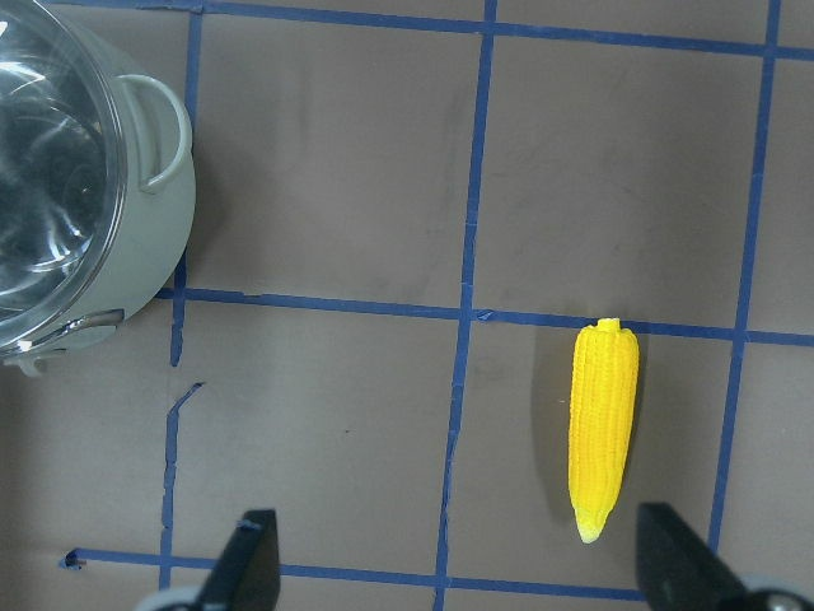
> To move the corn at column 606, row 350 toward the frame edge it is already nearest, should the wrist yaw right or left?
left
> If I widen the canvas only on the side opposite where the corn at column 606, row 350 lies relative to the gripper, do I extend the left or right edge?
left
